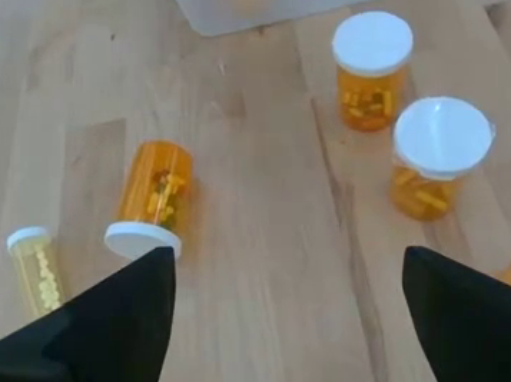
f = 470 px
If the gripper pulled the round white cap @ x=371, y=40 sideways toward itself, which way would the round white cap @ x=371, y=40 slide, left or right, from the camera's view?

left

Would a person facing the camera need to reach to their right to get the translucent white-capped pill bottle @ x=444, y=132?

no

